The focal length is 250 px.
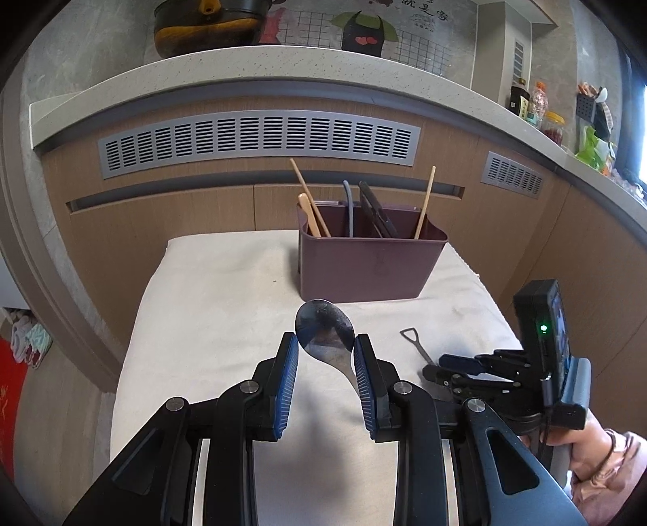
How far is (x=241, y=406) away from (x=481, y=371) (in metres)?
0.246

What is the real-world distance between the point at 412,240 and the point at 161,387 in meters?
0.328

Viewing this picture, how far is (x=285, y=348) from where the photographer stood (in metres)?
0.108

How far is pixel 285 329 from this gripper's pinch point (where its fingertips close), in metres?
0.167

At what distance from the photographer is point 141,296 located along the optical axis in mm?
488

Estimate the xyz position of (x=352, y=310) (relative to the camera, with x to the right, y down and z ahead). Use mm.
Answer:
(36, 48, 324)

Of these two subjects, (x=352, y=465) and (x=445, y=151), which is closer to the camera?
(x=352, y=465)

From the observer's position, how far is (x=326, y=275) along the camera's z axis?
0.960 feet

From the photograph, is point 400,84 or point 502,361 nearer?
point 502,361

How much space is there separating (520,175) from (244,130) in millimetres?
657

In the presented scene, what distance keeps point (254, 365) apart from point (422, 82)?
1.570 feet

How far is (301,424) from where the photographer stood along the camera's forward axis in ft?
0.668

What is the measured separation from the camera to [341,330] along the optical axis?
12.8cm

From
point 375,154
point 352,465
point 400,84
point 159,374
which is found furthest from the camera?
point 375,154

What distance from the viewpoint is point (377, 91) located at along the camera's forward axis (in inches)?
12.71

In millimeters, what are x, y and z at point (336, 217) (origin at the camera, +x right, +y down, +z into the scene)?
(16, -75, 326)

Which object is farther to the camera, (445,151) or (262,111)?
(445,151)

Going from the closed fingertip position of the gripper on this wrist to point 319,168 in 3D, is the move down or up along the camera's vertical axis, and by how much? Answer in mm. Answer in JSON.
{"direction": "up", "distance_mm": 214}

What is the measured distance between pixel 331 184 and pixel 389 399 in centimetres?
41.0

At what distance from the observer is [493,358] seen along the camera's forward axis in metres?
0.204

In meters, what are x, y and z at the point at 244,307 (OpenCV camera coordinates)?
(-0.103, 0.043, 0.306)

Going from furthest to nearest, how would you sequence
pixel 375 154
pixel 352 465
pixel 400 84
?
pixel 375 154 → pixel 400 84 → pixel 352 465

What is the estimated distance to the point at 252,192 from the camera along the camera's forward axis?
0.406 meters

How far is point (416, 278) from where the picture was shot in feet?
1.058

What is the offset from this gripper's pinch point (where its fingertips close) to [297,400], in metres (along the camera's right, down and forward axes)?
(-0.026, 0.091, 0.093)

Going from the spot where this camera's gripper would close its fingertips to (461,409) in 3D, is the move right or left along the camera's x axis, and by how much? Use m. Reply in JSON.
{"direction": "right", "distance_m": 0.047}

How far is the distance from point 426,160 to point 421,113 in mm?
96
